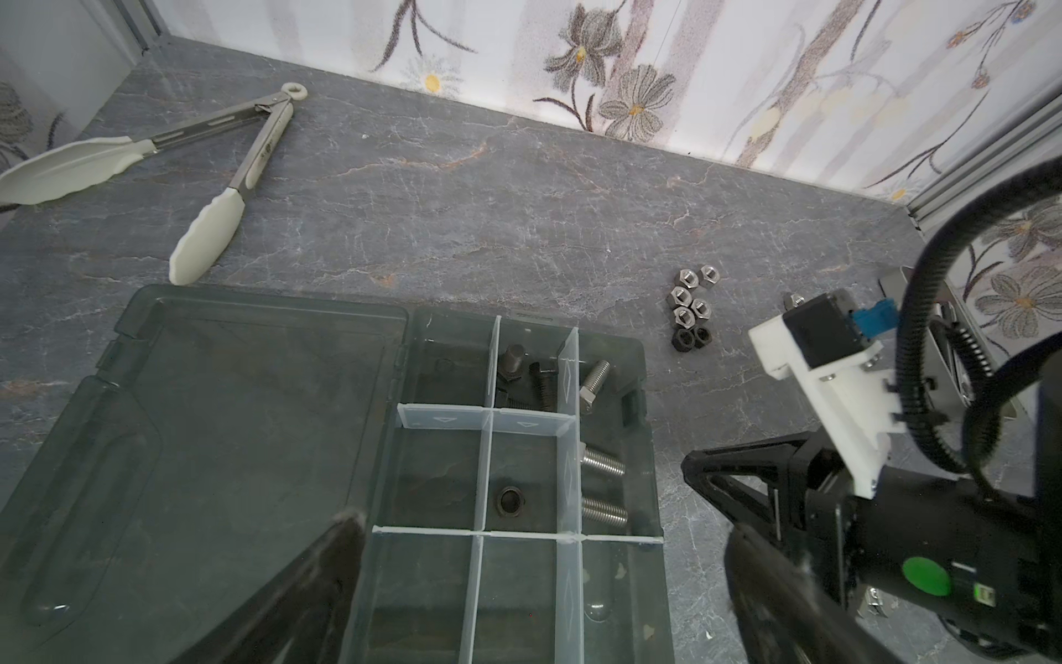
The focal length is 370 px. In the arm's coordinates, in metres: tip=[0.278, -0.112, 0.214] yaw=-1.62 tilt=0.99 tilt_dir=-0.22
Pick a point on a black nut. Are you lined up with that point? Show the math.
Black nut: at (683, 340)
Where the gripper would land if lowered straight down: (470, 545)
Offset right in the picture: about 0.214 m
Offset up in the picture: about 0.181 m
Picture right, in the arm's axes = (cos(yaw), sin(yaw)) = (cos(-1.62), sin(-1.62)) = (-0.049, -0.999)
Picture up, in the arm's axes = (-sin(yaw), cos(yaw)) = (0.999, -0.049)
Move = offset right * picture right + offset up * picture up = 0.214 * (-0.049, -0.999) + 0.181 * (0.999, -0.049) = (0.170, -0.223) m
New position = tip + move = (0.278, -0.112) + (0.170, -0.223) = (0.448, -0.335) m
Distance to move = sqrt(0.170^2 + (-0.223)^2) = 0.280 m
Lined up (within 0.02 m)? 0.280 >= 0.02, so no
